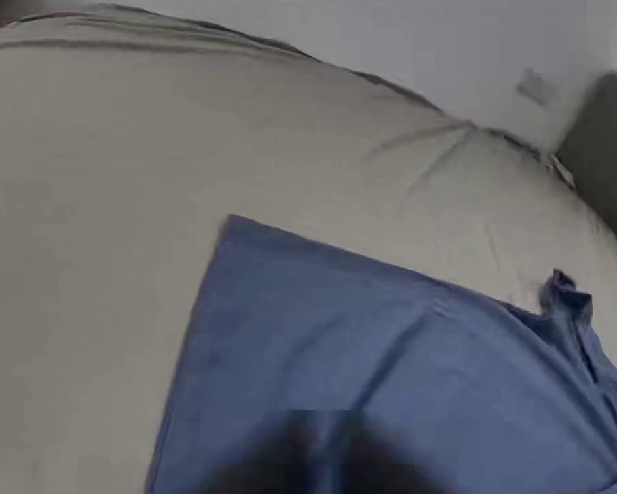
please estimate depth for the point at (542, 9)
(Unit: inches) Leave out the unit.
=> 42.2
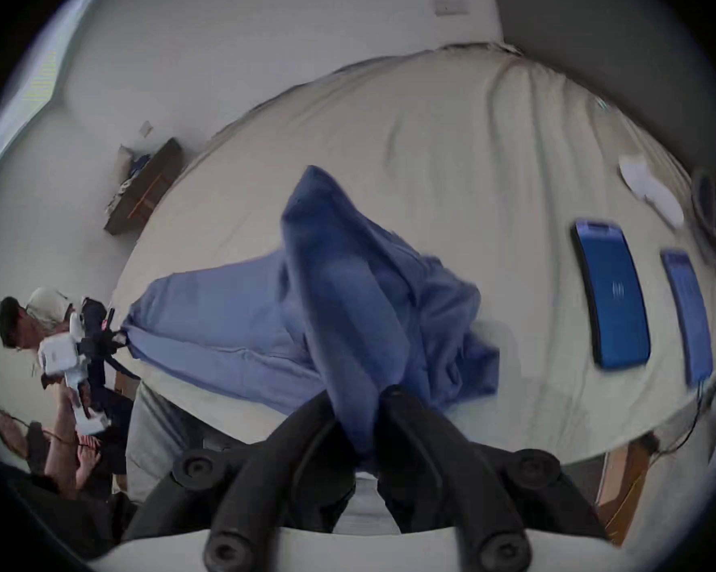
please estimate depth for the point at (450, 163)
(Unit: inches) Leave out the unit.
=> 10.3
